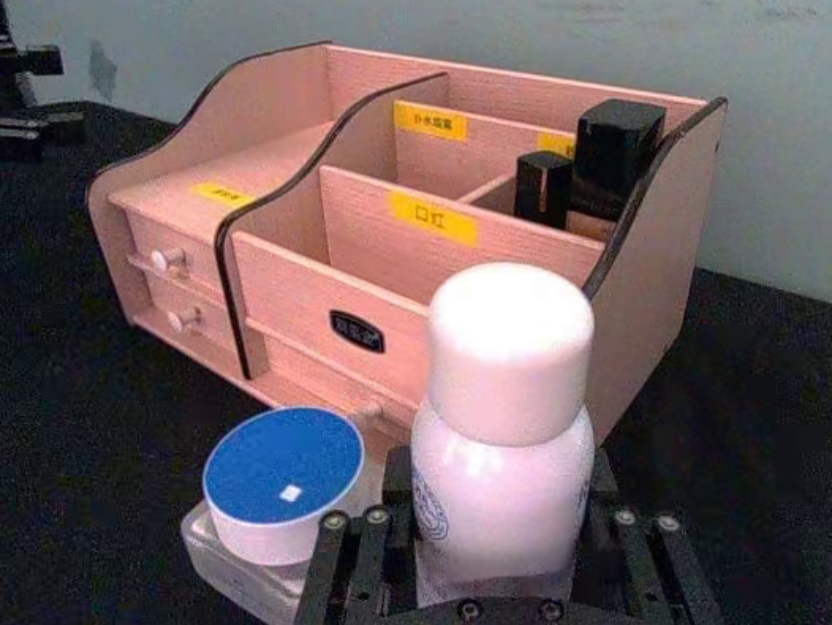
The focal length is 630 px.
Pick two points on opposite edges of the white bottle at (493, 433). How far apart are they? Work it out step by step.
True size ≈ 3.8 cm
Endpoints: (413, 434), (592, 432)
Apparent size = √((592 - 413)² + (434 - 432)²) = 179 px
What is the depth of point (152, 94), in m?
0.77
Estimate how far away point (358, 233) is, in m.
0.32
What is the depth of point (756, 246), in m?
0.42
